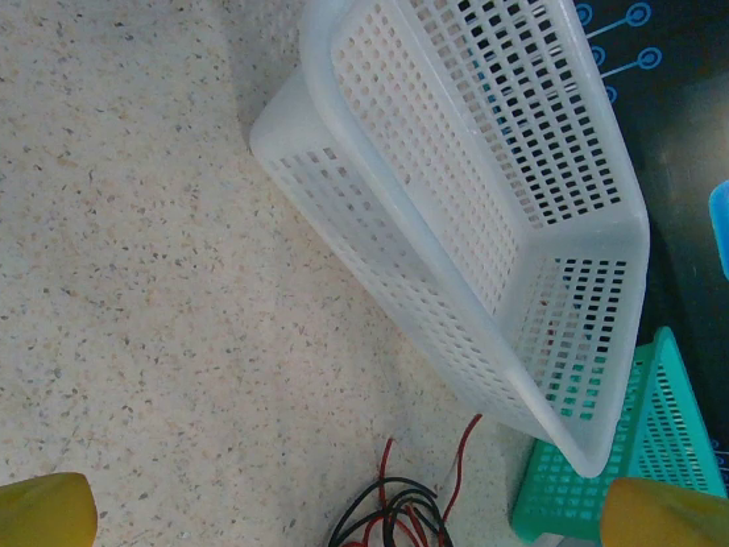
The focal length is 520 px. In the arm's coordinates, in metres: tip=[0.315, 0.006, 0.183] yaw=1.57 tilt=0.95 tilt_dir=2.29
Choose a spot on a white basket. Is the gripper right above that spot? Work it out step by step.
White basket: at (442, 139)
Spot straight below the gripper: (51, 423)
Gap right in the image ≈ 0.271 m
Gap up in the image ≈ 0.208 m
Image right, in the arm's axes = (cos(yaw), sin(yaw)) = (cos(1.57), sin(1.57)) = (0.001, 1.000)
Image up, in the arm's axes = (-sin(yaw), cos(yaw)) = (-1.000, 0.001)
Move = gap right × image right + gap up × image up = 0.271 × (0.001, 1.000) + 0.208 × (-1.000, 0.001) = (-0.208, 0.271) m
New position = tip + move = (0.315, 0.006) + (-0.208, 0.271) = (0.107, 0.277) m
Length of the move = √((-0.208)² + 0.271²) = 0.342 m
Lined up (within 0.02 m)? 0.342 ≥ 0.02, so no
